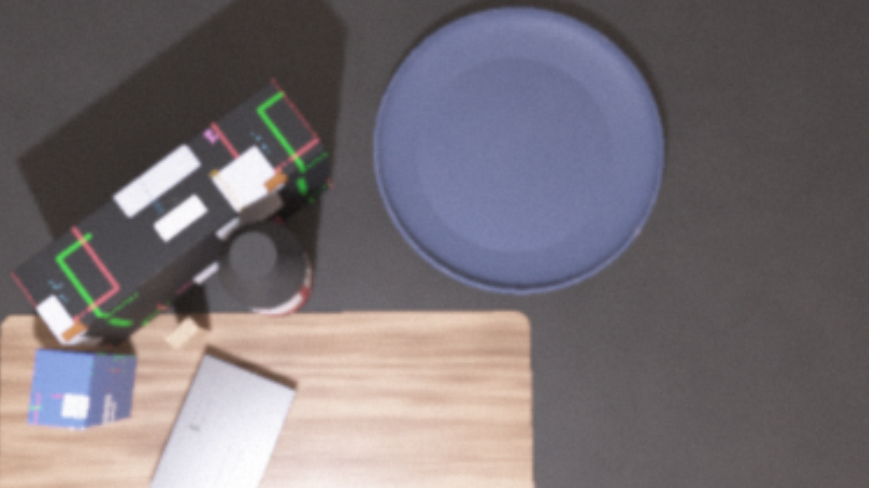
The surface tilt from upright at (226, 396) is 90 degrees.
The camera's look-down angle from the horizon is 81 degrees.
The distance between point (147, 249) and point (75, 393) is 11 cm.
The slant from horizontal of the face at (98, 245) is 0 degrees.
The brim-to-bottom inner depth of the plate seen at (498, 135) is 2 cm.
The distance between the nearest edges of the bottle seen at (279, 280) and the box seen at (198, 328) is 4 cm.
